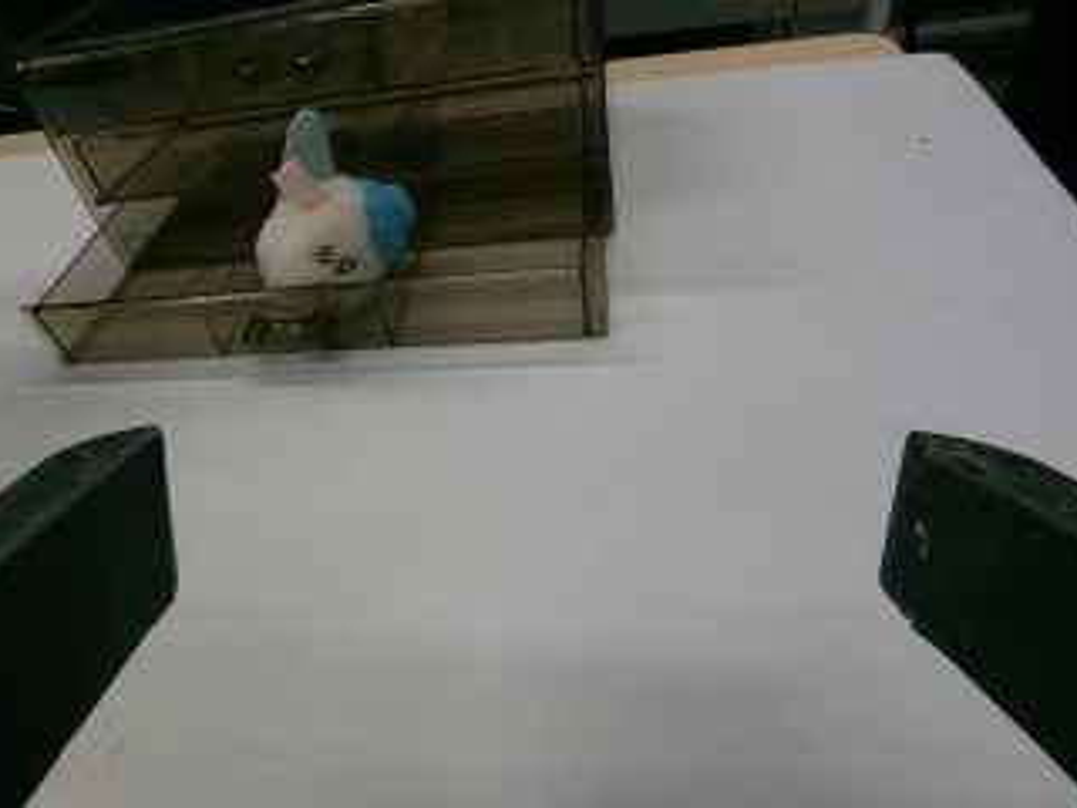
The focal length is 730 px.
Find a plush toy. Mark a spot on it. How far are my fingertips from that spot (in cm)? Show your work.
Where the fingertips would meet: pixel (517, 446), depth: about 11.2 cm
Plush toy: pixel (338, 220), depth: about 25.2 cm
Ahead = object depth - fingertip depth = 25.2 - 11.2 = 14.0 cm
Right of the fingertips: about -5.1 cm
Down from the fingertips: about -6.9 cm
Straight-line distance = sqrt(ahead^2 + right^2 + down^2) = sqrt(14.0^2 + (-5.1)^2 + (-6.9)^2) = 16.4 cm
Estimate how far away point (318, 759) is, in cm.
16.7
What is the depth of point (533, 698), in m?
0.169
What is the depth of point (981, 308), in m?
0.239
